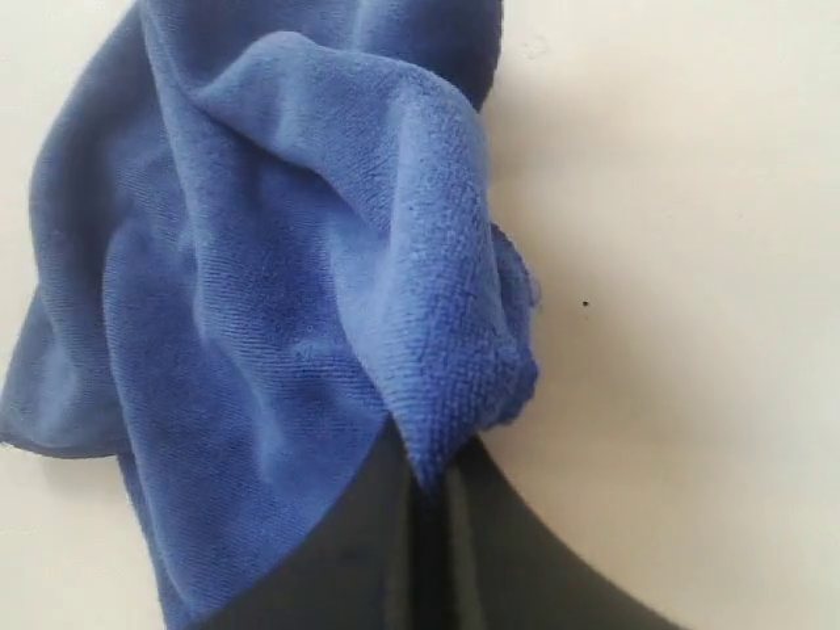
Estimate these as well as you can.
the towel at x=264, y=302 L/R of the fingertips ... left
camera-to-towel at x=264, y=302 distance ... 17.5 cm
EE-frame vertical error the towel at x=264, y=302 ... 0.6 cm up
